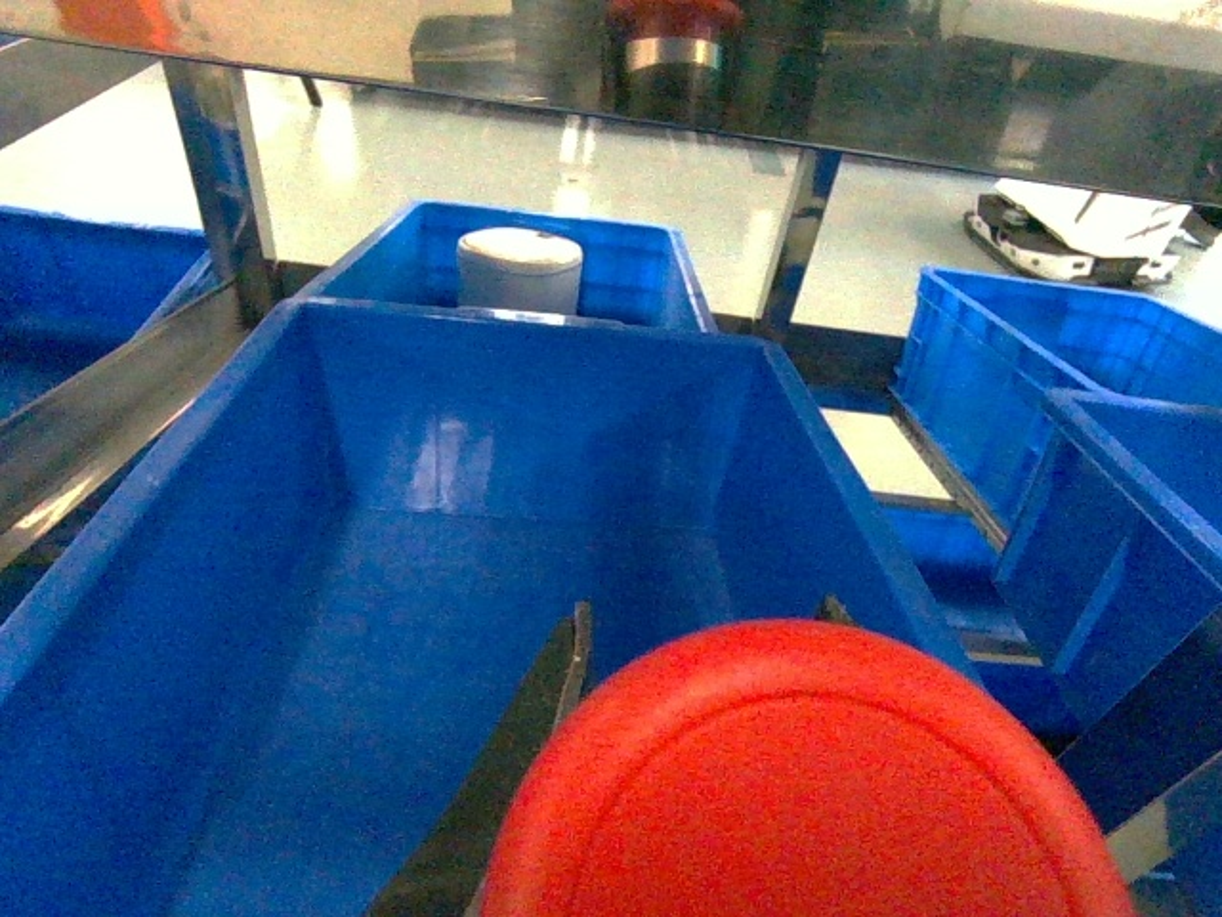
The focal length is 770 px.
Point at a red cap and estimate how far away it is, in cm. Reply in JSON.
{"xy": [770, 765], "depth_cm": 7.1}
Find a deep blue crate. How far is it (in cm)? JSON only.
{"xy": [638, 276], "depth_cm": 94.6}
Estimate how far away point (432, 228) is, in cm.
91.2
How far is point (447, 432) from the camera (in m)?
0.58
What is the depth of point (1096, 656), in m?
0.51
